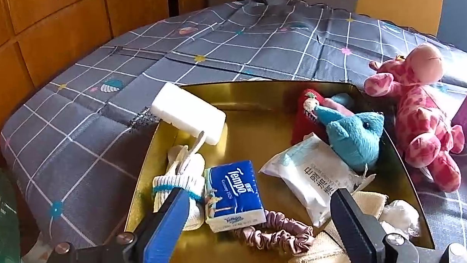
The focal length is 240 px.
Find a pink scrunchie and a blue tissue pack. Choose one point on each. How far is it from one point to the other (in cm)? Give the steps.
Pink scrunchie: at (278, 235), depth ≈ 19.8 cm
Blue tissue pack: at (234, 195), depth ≈ 20.9 cm
Gap across the image ≈ 5.4 cm
Depth gap = 20.9 - 19.8 = 1.1 cm
Straight-line distance = √(gap across the image² + depth gap²) = √(5.4² + 1.1²) = 5.5 cm
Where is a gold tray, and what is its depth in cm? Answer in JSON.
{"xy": [253, 136], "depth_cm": 32.4}
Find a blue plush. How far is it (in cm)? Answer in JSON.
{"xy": [355, 138], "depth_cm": 23.3}
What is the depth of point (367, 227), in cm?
8.0
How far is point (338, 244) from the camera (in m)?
0.180
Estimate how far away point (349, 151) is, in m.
0.238
